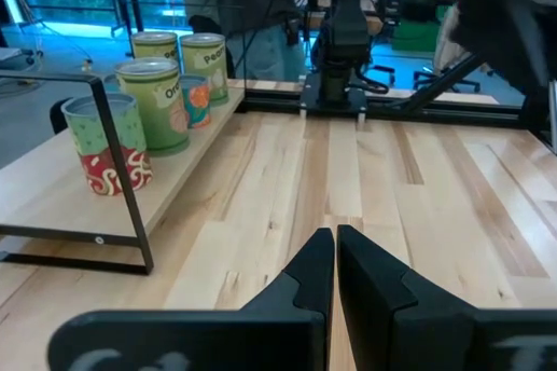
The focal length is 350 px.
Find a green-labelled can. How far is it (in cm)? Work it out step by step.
Location: (154, 43)
Edge pixels: (133, 44), (177, 47)
Size in the image = sqrt((177 - 133)^2 + (47 - 44)^2) = 44 px
Physical size: about 5.9 cm
Distance from the camera = focal length * physical size / size in the image = 350 * 5.9 / 44 = 46.9 cm
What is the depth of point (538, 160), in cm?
54.6
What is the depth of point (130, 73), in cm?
36.3
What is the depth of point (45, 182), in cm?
35.6
